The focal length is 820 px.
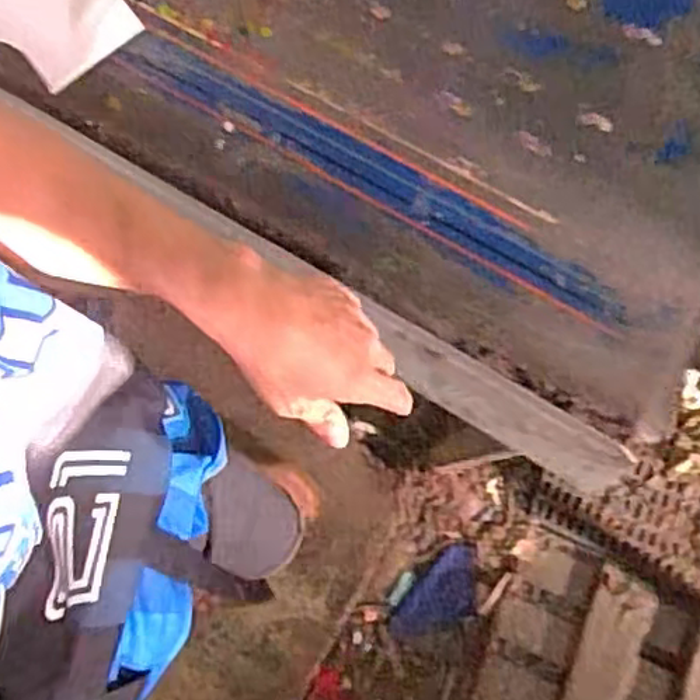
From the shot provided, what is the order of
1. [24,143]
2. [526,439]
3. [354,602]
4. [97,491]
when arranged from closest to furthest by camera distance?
[24,143], [97,491], [526,439], [354,602]

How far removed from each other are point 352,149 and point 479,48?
156 millimetres

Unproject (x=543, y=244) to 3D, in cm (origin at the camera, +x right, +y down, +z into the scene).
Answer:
(16.7, -9.3, 71.9)

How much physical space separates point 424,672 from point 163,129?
3.589ft

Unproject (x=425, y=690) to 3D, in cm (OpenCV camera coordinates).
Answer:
(12.2, 56.4, 146.3)

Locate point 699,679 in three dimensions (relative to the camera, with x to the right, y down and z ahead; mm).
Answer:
(565, 530, 1466)

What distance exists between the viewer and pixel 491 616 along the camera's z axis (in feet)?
4.881

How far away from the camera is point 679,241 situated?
2.363 ft

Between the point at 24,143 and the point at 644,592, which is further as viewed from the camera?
the point at 644,592

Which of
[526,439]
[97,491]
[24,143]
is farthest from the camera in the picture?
[526,439]

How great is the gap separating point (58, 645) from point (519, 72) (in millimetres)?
597

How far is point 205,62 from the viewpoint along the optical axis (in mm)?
740

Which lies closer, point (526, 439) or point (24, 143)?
point (24, 143)

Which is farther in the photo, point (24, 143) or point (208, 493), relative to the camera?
point (208, 493)

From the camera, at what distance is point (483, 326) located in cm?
70.3

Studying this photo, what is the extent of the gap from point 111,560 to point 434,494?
100.5 centimetres

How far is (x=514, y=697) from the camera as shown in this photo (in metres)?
1.461

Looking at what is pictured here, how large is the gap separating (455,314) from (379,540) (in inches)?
33.64

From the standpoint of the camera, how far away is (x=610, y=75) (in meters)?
0.749

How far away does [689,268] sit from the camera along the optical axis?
2.374 feet

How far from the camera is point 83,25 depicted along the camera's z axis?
727 mm

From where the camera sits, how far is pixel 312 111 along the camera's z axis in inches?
28.93

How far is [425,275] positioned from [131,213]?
12.55 inches
